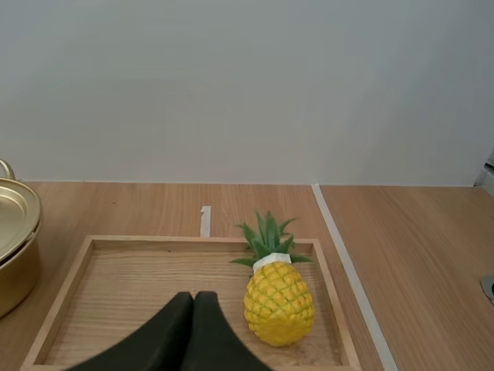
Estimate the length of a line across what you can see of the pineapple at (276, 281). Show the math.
Actual size: about 12.4 cm
Opposite edges: (263, 217), (289, 343)
Apparent size = sqrt((289 - 263)^2 + (343 - 217)^2) = 129 px
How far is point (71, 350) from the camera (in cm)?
28.5
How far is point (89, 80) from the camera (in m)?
0.425
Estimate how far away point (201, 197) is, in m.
0.490
